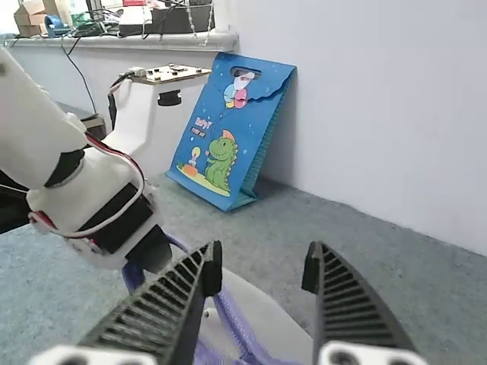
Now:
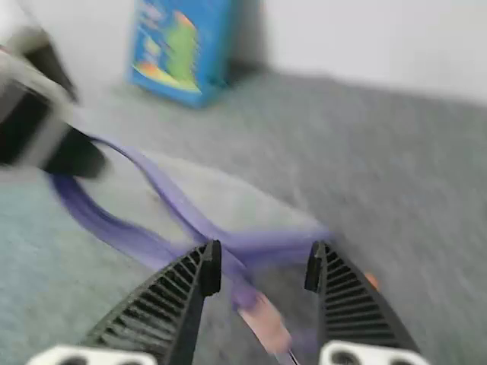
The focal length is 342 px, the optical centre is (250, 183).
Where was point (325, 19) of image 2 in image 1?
[348, 157]
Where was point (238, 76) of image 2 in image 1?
[266, 189]
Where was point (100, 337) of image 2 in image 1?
on the gripper
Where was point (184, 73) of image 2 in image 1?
[220, 180]
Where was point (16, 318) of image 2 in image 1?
out of view
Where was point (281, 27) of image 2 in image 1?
[309, 157]
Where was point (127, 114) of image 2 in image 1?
[162, 205]
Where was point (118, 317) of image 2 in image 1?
on the gripper
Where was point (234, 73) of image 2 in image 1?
[263, 186]
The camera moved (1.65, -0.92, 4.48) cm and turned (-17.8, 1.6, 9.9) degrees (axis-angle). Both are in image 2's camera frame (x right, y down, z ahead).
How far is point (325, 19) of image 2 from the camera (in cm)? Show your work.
Same point in image 1: (348, 157)
Lens distortion: small
With the camera's turn undone = (348, 157) rotated by (17.8, -1.6, -9.9) degrees = (329, 27)
Shift in y = 27 − 19 = 8 px, too small to triangulate
Depth ≈ 47.9 cm
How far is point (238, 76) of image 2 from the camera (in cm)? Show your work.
Same point in image 1: (266, 189)
Lens distortion: small
With the camera's turn undone = (266, 189) rotated by (17.8, -1.6, -9.9) degrees = (248, 78)
Shift in x = 248 − 238 = 10 px
Pixels from centre = 248 − 250 = -2 px
Depth = (focal length × move right − pixels from centre × move ahead) / shift = (342 × 1.65 − (-2) × 4.48) / 10 = (564.3 − (-8.96)) / 10 = 573.26 / 10 = 57.3 cm
